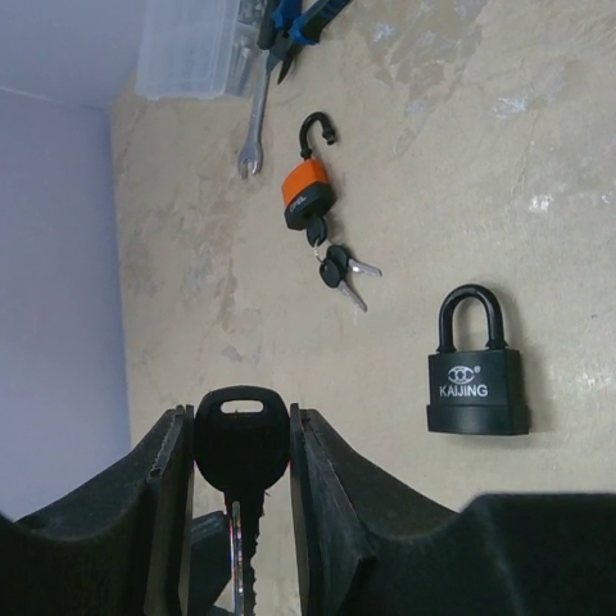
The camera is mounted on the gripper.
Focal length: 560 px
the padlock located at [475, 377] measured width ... 5.1 centimeters
